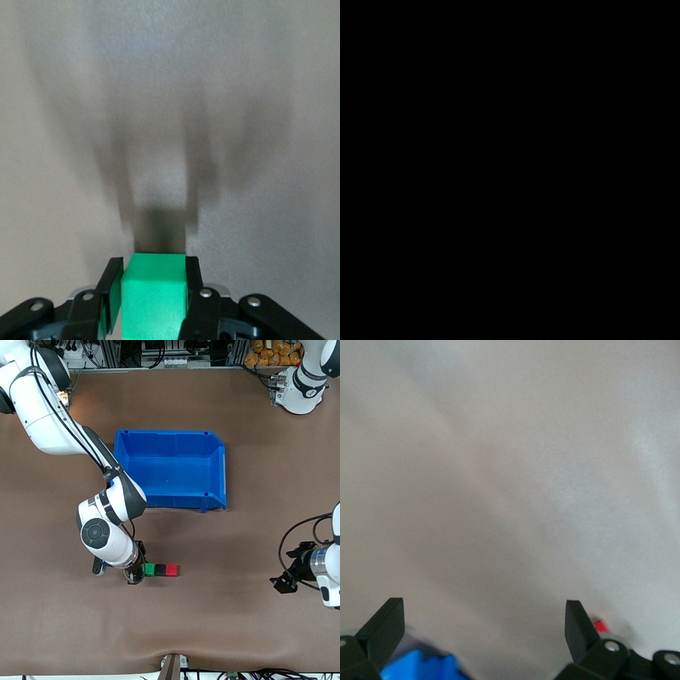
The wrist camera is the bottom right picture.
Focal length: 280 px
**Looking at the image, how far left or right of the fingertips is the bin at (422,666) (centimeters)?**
Measured left/right from the fingertips, the bin at (422,666) sits 9.9 centimeters to the left.

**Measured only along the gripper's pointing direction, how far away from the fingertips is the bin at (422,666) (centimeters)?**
The bin at (422,666) lies ahead of the gripper tips, along the gripper axis, by 19.3 centimeters.

